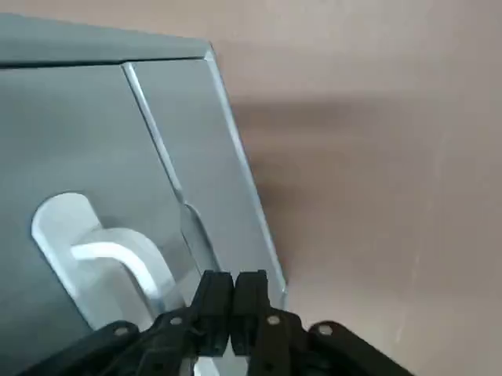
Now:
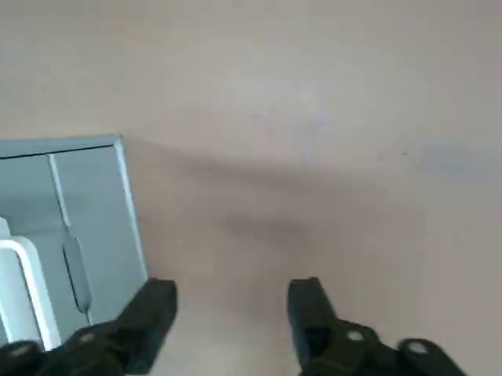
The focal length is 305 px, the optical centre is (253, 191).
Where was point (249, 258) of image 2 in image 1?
[428, 205]
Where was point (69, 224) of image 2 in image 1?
[179, 186]
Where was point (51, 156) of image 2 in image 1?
[129, 67]
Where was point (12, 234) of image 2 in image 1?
[102, 223]
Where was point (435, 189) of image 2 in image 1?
out of view
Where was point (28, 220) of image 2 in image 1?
[122, 191]
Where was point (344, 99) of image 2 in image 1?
out of view
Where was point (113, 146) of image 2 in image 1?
[204, 59]
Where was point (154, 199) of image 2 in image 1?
[272, 135]
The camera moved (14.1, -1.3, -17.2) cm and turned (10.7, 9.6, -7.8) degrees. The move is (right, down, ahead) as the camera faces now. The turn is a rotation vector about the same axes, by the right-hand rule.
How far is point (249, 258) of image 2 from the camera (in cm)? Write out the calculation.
Match in image 1: (428, 205)
Lens distortion: small
Corrected for the turn = (428, 205) rotated by (-10.7, -9.6, 7.8) degrees = (363, 279)
Disparity in x = 363 - 249 = 114 px
Pixels from centre = 363 - 253 = 110 px
Depth = (focal length * move right - pixels from centre * move ahead) / disparity = (305 * 14.1 - 110 * (-17.2)) / 114 = (4300.5 - (-1892)) / 114 = 6192.5 / 114 = 54.3 cm
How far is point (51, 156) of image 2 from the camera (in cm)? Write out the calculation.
Match in image 1: (129, 67)
Lens distortion: small
Corrected for the turn = (129, 67) rotated by (-10.7, -9.6, 7.8) degrees = (90, 103)
Disparity in y = 103 - 156 = -53 px
Pixels from centre = 103 - 191 = -88 px
Depth = (focal length * move down - pixels from centre * move ahead) / disparity = (305 * (-1.3) - (-88) * (-17.2)) / (-53) = (-396.5 - 1513.6) / (-53) = -1910.1 / (-53) = 36.0 cm
